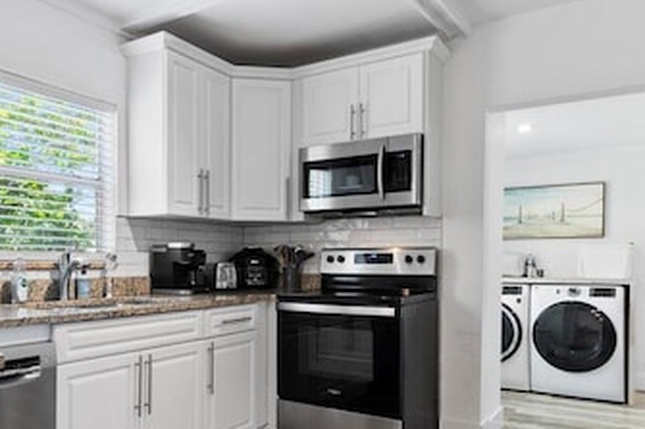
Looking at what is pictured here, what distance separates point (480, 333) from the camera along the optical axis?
11.9 ft

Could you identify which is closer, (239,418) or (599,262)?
(239,418)

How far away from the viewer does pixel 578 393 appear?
17.0ft

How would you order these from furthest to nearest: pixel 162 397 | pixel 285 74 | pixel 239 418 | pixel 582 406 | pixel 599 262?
pixel 599 262 > pixel 582 406 > pixel 285 74 > pixel 239 418 > pixel 162 397

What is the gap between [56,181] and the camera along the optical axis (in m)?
2.99

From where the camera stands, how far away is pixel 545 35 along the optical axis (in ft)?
12.1

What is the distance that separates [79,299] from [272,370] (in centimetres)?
123

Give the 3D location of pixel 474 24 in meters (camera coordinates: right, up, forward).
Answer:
(0.86, 1.11, 3.85)

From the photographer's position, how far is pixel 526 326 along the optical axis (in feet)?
17.9

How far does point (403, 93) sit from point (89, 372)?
236 cm

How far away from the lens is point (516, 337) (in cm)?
543

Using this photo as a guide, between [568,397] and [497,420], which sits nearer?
[497,420]

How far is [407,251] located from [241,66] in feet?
5.43

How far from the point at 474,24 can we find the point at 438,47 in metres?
0.31

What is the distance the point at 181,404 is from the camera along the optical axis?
276 centimetres

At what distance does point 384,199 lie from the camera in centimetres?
358

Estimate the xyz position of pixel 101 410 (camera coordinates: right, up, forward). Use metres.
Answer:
(-0.92, -0.82, 2.30)

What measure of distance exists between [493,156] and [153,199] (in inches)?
83.3

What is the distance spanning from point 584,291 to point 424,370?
2420mm

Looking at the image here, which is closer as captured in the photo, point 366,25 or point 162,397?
point 162,397

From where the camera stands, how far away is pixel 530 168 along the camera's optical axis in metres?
6.58

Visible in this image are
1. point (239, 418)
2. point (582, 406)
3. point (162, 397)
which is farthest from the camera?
point (582, 406)

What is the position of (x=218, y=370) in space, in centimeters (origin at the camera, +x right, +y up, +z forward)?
(-55, -83, 305)
